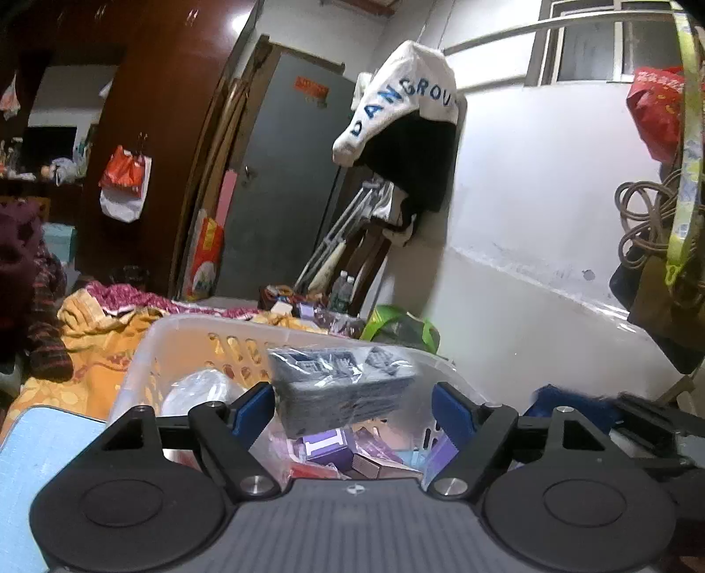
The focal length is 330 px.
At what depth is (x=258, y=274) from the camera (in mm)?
2550

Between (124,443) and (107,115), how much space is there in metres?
2.443

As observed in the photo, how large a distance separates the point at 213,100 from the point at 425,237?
1677 millimetres

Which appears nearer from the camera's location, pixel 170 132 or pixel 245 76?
pixel 170 132

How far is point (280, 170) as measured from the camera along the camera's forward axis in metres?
2.304

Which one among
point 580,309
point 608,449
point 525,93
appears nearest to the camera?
point 608,449

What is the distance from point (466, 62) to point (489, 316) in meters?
1.209

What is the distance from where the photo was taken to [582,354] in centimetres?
64.4

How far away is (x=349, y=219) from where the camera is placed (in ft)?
5.887

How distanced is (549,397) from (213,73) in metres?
2.405

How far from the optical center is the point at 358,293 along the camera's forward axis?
159.9 centimetres

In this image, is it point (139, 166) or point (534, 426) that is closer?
point (534, 426)

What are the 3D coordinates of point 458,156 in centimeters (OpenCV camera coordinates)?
(43.1, -63.8, 117.9)

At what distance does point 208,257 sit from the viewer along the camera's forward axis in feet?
7.351

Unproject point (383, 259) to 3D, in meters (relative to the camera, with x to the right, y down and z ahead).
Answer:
(0.149, -0.260, 1.565)

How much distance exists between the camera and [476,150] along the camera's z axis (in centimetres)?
108.0

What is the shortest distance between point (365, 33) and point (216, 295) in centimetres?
266.8

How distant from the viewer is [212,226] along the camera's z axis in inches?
86.16

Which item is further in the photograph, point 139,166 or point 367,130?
point 139,166

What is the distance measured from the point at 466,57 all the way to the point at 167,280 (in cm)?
224.1

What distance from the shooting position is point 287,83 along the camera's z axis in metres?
2.019

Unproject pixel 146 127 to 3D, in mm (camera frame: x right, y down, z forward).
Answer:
(-1334, -1205, 1557)

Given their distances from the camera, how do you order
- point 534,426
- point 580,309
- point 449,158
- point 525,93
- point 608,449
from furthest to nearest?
point 449,158, point 525,93, point 580,309, point 534,426, point 608,449
